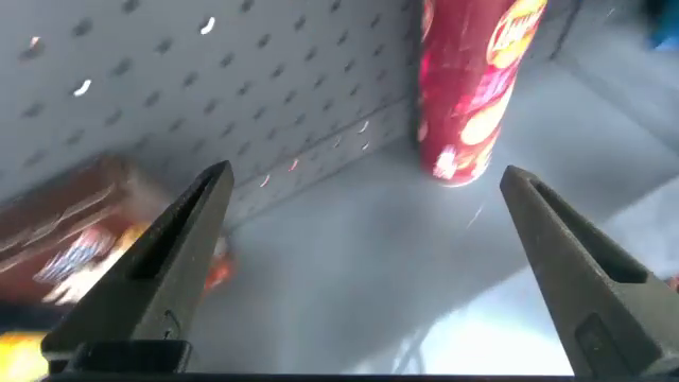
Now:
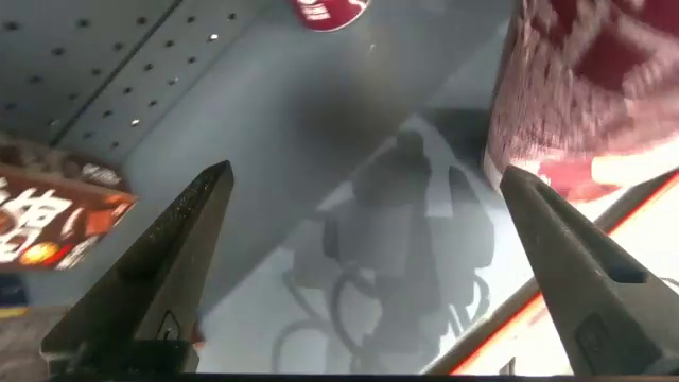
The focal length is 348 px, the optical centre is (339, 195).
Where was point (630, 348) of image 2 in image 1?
on the gripper
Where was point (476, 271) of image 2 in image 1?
out of view
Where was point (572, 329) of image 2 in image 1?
on the gripper
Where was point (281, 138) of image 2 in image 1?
[387, 262]
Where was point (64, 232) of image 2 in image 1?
hidden
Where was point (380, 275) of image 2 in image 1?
out of view
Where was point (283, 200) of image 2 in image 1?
[380, 319]
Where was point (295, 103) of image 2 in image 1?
[405, 235]
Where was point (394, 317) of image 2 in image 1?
out of view
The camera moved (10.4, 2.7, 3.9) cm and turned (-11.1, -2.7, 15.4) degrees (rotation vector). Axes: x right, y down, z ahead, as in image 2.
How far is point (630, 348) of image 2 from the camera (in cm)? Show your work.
In image 1: it moves with the camera, so can't triangulate
Depth: about 7.0 cm
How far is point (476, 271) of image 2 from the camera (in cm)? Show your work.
In image 1: out of view, so can't triangulate
Depth: about 20.2 cm
